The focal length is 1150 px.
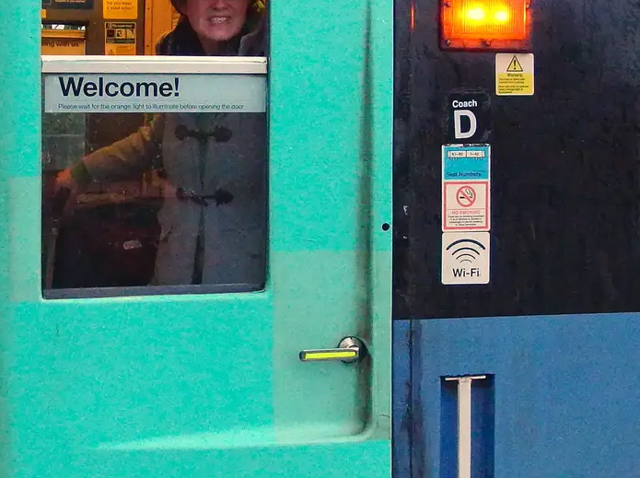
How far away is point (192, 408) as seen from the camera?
2.57 meters

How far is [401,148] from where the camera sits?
8.85ft

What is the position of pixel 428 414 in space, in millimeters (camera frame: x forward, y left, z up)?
(2771, -247, -405)

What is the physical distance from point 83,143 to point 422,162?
79 centimetres

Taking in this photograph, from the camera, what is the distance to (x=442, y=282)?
275 cm

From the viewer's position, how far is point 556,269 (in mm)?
2847

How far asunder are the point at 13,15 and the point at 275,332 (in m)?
0.91

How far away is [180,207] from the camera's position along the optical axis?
2.59 meters

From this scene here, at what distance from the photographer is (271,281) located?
2.62 metres

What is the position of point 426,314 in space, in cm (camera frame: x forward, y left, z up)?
(274, -24, -17)

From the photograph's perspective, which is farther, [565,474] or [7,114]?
[565,474]

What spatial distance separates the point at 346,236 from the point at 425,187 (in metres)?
0.22

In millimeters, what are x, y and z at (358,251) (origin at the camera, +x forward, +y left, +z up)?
(2680, -86, -28)

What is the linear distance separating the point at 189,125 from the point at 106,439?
71 centimetres

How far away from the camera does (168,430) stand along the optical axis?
8.38 feet

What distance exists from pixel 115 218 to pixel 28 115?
1.00 ft

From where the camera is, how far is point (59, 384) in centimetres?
247

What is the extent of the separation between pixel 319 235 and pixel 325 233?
2cm

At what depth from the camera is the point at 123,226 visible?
8.39 ft
